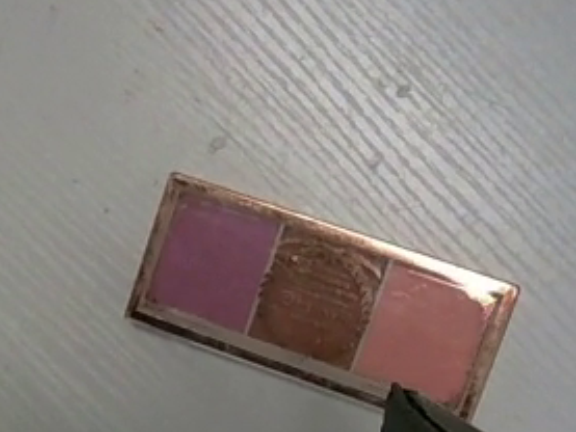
Query: I'm wondering how far the spot at x=412, y=343 is from the spot at x=545, y=140. I need it in inches. A rough figure will do. Digits only.
Result: 3
Query: What's the range from the camera to the pink three-pan palette seen at x=323, y=308? I need it in inches. A rough figure will do. Digits only.
Result: 9
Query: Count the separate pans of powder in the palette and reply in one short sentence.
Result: There are three pans in the palette.
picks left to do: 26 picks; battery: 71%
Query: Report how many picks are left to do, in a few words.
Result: 26 picks left
Query: Depth to the spot at x=412, y=343, please. I need it in inches. A rough figure will do. Digits only.
Result: 9
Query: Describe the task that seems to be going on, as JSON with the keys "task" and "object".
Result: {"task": "possibly approaching or picking up an item from the surface", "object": "makeup palette"}
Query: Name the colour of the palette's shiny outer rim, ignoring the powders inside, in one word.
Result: Copper
Query: How far is the pink three-pan palette seen at x=323, y=308 from the spot at x=554, y=63? I need it in inches. A rough figure will do. Digits only.
Result: 4
